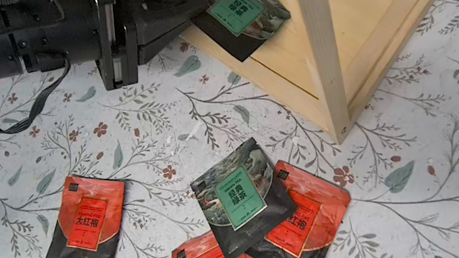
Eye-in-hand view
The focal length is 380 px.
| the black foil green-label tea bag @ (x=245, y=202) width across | 3.0 in. |
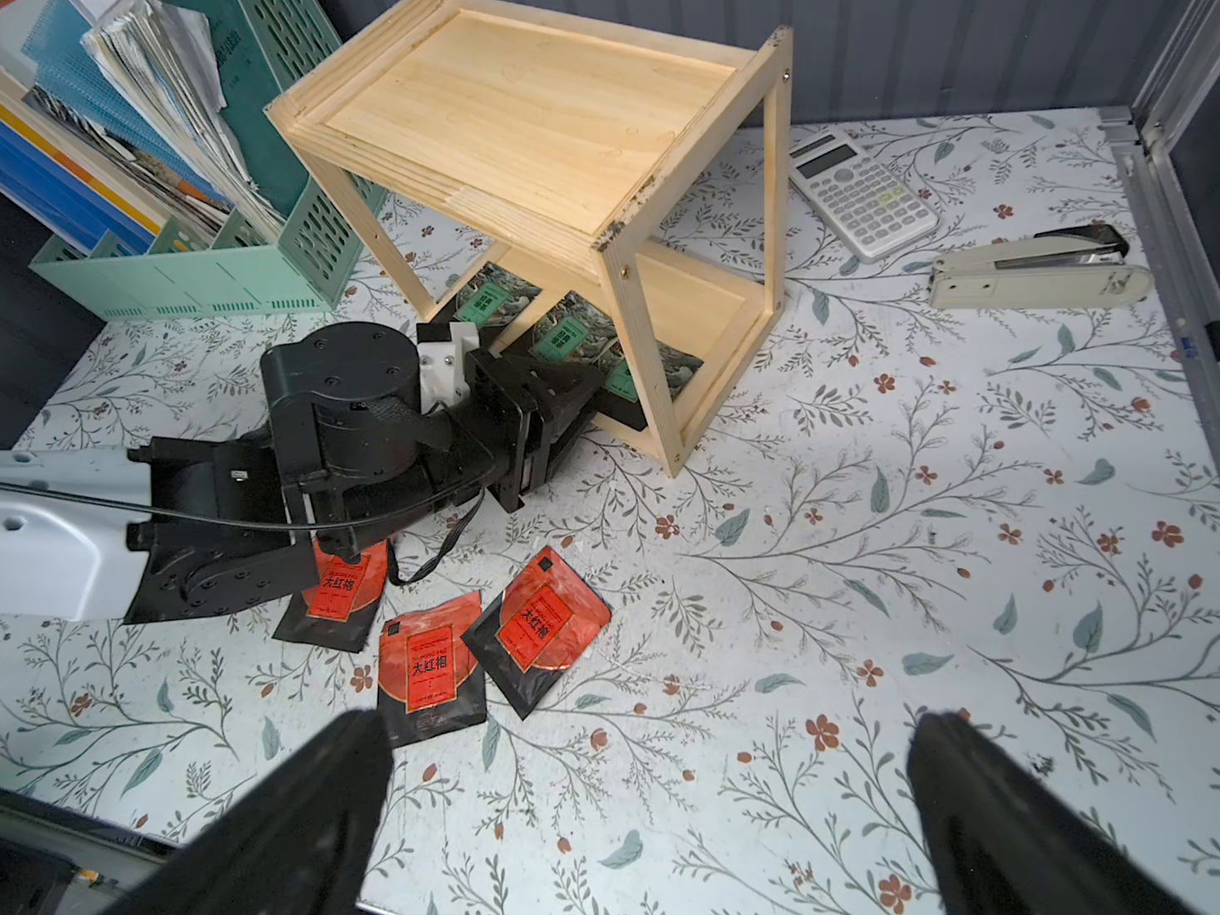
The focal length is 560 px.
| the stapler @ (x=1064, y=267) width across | 2.3 in. |
